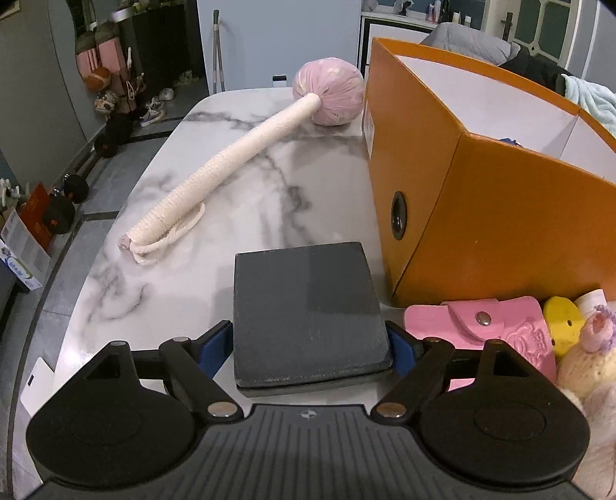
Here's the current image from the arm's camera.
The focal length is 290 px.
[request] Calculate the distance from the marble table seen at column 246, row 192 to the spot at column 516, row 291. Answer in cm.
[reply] That's roughly 21.6 centimeters.
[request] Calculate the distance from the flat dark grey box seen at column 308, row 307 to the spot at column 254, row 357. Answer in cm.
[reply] That's roughly 3.3 centimeters.
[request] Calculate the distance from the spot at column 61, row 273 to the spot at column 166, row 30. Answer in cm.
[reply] That's roughly 249.2 centimeters.
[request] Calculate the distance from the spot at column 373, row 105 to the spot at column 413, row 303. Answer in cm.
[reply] That's roughly 16.5 centimeters.
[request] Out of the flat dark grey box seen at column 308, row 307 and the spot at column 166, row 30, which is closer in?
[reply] The flat dark grey box seen at column 308, row 307, I think.
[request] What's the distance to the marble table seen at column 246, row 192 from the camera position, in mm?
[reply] Depth: 232 millimeters.
